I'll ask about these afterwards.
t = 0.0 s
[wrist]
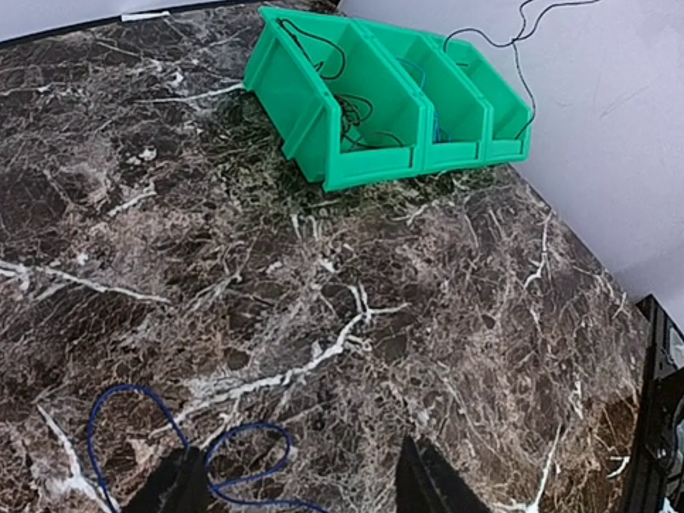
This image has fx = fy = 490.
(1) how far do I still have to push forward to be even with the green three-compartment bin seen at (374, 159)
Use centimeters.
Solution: The green three-compartment bin seen at (374, 159) is 33.3 centimetres ahead.
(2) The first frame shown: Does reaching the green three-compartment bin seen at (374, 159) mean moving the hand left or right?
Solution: For the green three-compartment bin seen at (374, 159), it's right.
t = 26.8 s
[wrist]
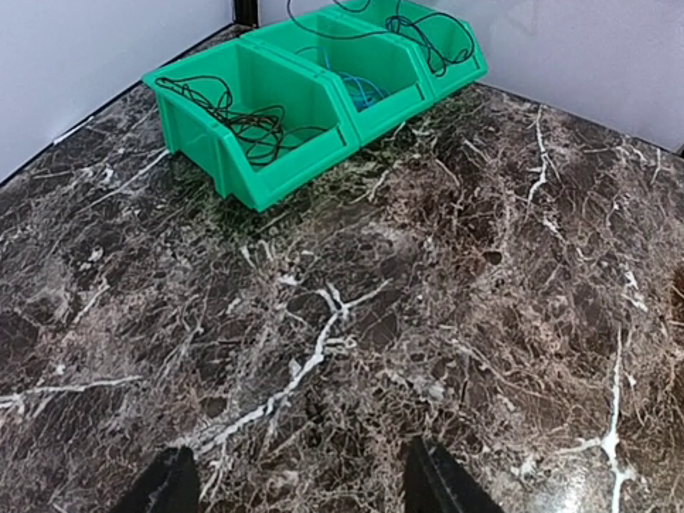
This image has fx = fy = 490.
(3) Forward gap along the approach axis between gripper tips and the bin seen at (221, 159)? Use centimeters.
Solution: Looks like 31.8 centimetres.
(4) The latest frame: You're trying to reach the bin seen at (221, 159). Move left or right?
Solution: I'm going with left.
